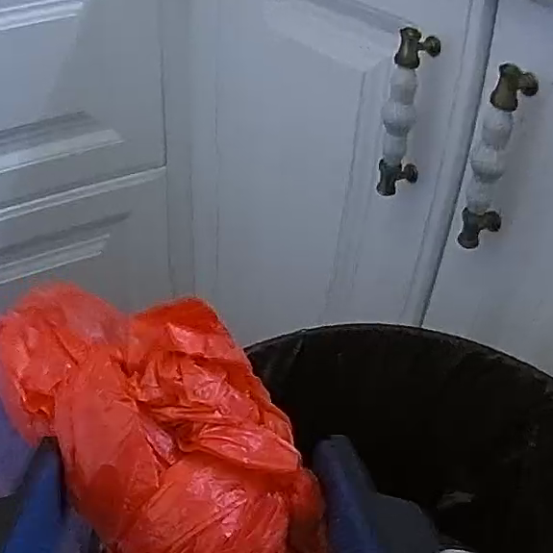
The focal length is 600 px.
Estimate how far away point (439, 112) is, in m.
0.339
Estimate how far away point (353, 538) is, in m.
0.085
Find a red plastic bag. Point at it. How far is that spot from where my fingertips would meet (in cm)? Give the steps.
Where the fingertips would meet: at (195, 460), depth ≈ 13.1 cm
Red plastic bag: at (184, 465), depth ≈ 9.9 cm
Forward = object depth - fingertip depth = 9.9 - 13.1 = -3.2 cm
Right of the fingertips ≈ -0.2 cm
Down from the fingertips ≈ -0.7 cm
Straight-line distance = sqrt(forward^2 + right^2 + down^2) = sqrt((-3.2)^2 + (-0.2)^2 + (-0.7)^2) = 3.3 cm
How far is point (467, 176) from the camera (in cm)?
32.9
